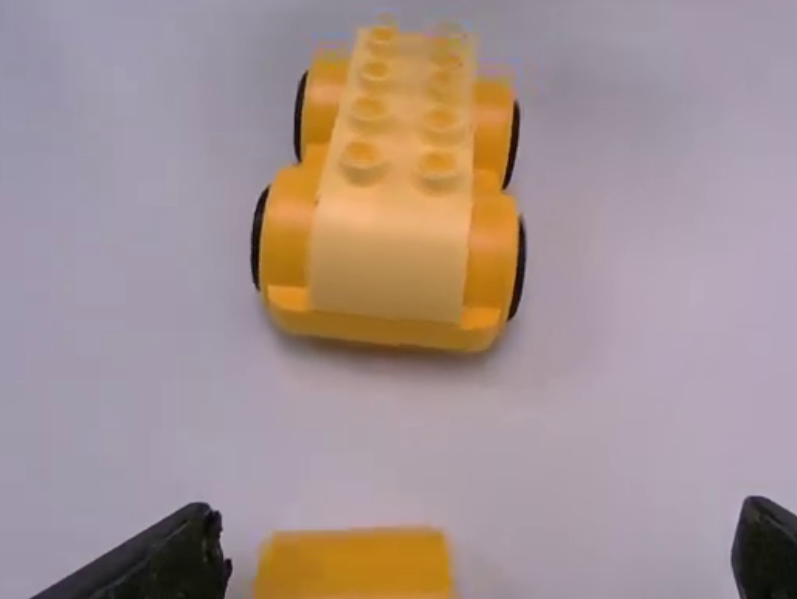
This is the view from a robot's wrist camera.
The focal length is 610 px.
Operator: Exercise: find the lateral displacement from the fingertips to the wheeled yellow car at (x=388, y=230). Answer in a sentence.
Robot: The arm's lateral step to align the jaws with the wheeled yellow car at (x=388, y=230) is 1.8cm left.
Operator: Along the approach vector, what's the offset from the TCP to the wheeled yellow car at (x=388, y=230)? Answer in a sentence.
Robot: The forward offset of the wheeled yellow car at (x=388, y=230) from the gripper's fingertips along the gripper's axis is 4.8cm.
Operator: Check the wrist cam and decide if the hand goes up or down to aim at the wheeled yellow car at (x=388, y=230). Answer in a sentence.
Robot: In image space, the end effector points at the wheeled yellow car at (x=388, y=230) after moving up.
